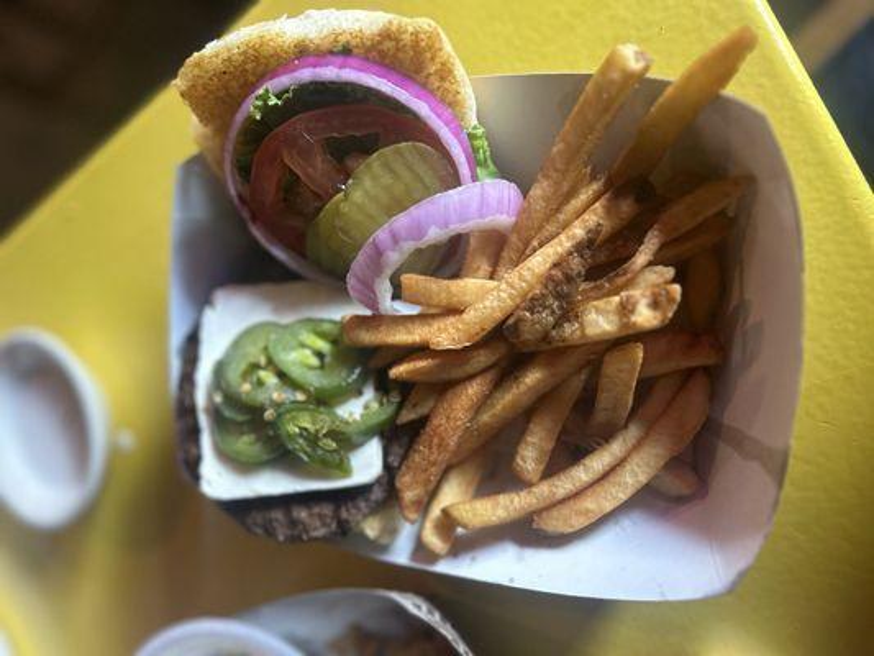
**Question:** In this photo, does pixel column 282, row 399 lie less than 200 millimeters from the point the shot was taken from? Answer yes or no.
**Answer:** no

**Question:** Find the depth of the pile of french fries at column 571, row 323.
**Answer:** approximately 470 millimeters

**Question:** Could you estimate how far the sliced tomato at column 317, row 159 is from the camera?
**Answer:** approximately 512 millimeters

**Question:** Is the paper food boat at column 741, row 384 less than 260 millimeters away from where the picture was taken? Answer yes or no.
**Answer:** no

